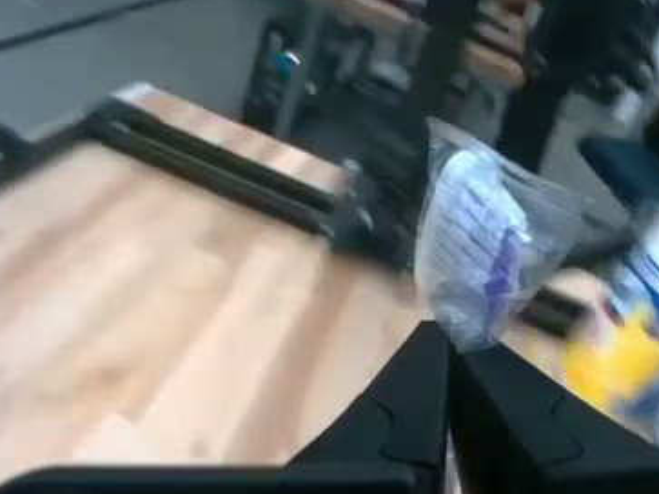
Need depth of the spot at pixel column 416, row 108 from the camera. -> About 59.2 centimeters
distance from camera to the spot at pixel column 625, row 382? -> About 56.0 centimeters
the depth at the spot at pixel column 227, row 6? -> About 397.1 centimeters
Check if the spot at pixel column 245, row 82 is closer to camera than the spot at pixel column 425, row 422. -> No
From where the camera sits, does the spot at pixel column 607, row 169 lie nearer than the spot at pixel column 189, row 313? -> No
